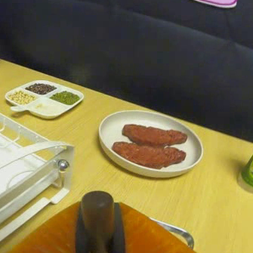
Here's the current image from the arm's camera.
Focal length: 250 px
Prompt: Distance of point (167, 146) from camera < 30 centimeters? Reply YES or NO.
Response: NO

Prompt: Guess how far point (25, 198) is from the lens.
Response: Maybe 28.2 centimeters.

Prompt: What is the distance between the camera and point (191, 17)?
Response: Roughly 54.2 centimeters.

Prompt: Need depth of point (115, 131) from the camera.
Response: It's roughly 47.4 centimeters from the lens.

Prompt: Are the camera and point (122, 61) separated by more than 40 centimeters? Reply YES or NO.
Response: YES

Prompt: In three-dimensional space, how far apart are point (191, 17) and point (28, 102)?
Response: Just about 45.3 centimeters.

